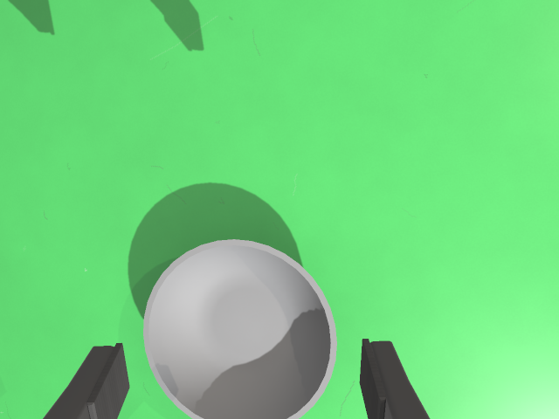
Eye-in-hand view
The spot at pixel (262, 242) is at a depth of 25.5 centimetres.
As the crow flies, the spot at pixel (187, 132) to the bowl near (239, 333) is 11.5 centimetres.
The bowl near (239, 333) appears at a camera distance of 25.7 centimetres.
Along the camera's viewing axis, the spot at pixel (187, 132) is 25.8 centimetres out.
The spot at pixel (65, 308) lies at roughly 27.9 centimetres from the camera.
